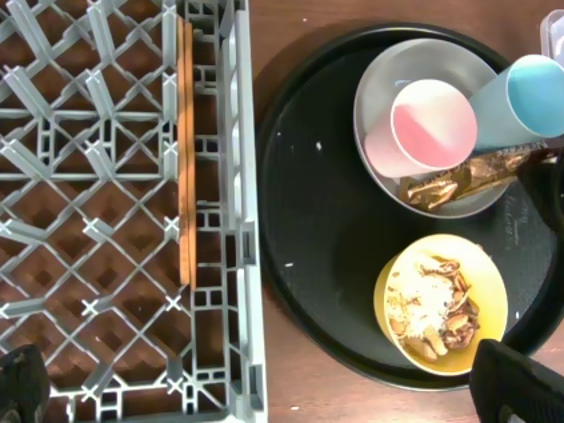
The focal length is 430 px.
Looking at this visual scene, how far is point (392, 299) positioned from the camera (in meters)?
0.401

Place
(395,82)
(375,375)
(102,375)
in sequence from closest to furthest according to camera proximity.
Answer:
(102,375)
(375,375)
(395,82)

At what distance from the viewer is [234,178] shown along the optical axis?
0.336 m

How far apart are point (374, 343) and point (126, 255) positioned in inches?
9.45

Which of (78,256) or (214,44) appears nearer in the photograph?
(78,256)

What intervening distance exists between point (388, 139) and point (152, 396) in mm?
290

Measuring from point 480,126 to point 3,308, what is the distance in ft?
1.429

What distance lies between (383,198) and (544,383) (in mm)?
368

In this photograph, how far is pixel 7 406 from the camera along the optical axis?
0.079 m

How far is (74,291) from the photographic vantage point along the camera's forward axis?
35.2 cm

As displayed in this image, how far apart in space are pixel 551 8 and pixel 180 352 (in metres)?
0.576

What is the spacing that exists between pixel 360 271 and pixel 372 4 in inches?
11.30

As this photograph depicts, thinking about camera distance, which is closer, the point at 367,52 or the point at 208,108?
the point at 208,108

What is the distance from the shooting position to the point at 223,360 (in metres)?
0.372

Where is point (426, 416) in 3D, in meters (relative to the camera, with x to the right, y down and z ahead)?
(0.136, 0.195, 0.414)

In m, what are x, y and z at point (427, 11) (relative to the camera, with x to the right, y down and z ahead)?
(0.161, -0.223, 0.488)

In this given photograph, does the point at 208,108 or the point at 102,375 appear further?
the point at 208,108

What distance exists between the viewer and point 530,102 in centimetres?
39.9

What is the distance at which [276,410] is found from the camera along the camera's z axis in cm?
38.1

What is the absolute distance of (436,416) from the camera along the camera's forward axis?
417mm

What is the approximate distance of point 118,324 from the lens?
356mm

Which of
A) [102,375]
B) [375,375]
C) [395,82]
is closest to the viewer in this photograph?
[102,375]

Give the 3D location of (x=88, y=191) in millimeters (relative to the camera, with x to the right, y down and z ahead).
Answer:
(-163, -17, 358)
